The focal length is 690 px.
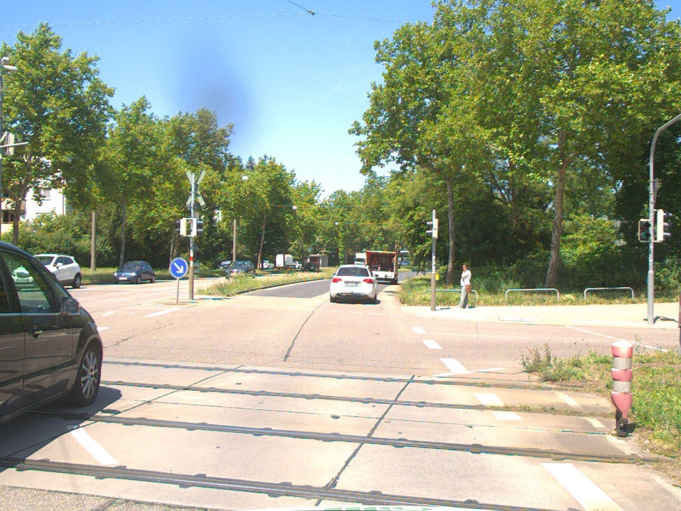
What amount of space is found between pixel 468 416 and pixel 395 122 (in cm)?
3007

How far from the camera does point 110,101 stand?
4442 cm

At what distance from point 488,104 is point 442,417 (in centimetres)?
2504

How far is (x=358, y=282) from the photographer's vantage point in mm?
25257

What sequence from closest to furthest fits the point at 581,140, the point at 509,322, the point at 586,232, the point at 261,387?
1. the point at 261,387
2. the point at 509,322
3. the point at 581,140
4. the point at 586,232

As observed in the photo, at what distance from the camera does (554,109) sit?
81.7 feet

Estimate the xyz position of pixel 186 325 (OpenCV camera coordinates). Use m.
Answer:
(-3.49, 1.51, 15.56)

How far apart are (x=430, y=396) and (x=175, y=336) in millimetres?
6872

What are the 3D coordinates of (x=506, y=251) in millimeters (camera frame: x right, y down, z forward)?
(9942, -218, 41053)

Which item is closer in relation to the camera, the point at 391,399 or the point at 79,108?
the point at 391,399

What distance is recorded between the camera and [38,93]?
4132 cm

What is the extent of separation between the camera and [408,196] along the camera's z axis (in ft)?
160

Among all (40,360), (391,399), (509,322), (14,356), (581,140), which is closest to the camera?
(14,356)

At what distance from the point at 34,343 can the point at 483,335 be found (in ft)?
35.7

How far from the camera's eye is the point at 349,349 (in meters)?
12.1

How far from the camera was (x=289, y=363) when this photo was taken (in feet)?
33.9

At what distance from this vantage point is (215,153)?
68850 millimetres

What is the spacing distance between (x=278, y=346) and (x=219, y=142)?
6012 centimetres

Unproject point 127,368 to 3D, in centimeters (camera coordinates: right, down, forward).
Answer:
(-299, 152, 966)

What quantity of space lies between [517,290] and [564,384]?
2104cm

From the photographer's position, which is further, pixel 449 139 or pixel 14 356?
pixel 449 139

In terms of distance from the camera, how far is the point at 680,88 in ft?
78.4
